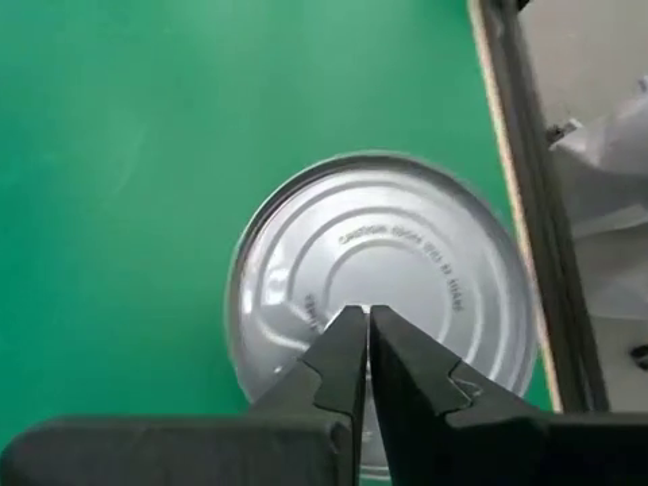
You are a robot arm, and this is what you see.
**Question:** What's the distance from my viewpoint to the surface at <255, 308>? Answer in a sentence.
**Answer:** It's roughly 117 mm from the lens.

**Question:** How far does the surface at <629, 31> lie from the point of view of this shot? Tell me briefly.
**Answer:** 1373 mm.

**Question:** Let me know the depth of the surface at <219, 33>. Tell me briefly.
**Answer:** Close to 160 mm.

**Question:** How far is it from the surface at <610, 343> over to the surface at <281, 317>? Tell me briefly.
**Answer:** Straight line: 1148 mm.

